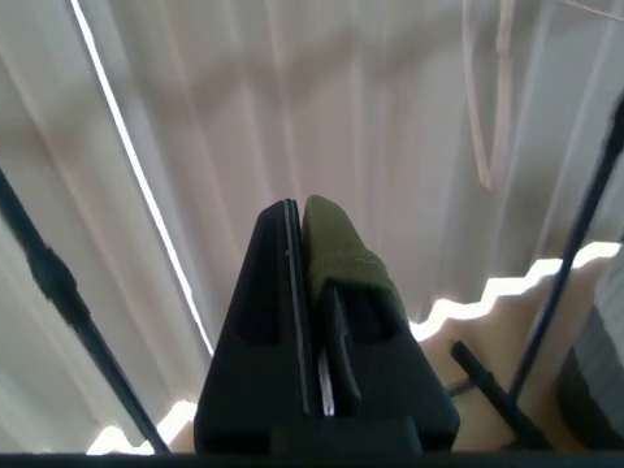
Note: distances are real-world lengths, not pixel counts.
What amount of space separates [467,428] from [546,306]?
413 mm

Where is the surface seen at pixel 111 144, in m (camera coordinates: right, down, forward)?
(-0.308, -0.138, 0.621)

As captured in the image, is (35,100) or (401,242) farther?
(401,242)

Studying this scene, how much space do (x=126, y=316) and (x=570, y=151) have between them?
112.1 centimetres

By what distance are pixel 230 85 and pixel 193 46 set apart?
79 mm

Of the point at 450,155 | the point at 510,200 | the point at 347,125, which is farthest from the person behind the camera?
the point at 510,200

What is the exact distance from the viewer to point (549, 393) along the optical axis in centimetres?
113.0

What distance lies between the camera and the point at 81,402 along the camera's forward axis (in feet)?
3.125

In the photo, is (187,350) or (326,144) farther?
(187,350)

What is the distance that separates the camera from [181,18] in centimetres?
58.2

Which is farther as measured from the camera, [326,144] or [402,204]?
[402,204]

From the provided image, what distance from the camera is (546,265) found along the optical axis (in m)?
1.366

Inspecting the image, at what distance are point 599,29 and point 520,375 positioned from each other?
0.742 meters

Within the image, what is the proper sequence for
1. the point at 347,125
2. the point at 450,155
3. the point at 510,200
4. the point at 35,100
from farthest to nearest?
the point at 510,200, the point at 450,155, the point at 347,125, the point at 35,100

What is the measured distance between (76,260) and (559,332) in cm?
125.0

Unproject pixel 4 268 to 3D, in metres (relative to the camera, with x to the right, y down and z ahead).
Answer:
(-0.522, 0.058, 0.666)

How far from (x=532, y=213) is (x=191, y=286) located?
3.005ft

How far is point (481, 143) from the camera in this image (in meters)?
0.957

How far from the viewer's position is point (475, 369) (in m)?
1.172

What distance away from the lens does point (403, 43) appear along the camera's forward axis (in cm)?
75.5

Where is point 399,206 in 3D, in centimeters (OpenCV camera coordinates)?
(19.5, -6.4, 98.1)

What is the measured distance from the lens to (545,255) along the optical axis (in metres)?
1.345

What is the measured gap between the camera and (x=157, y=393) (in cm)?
104.4
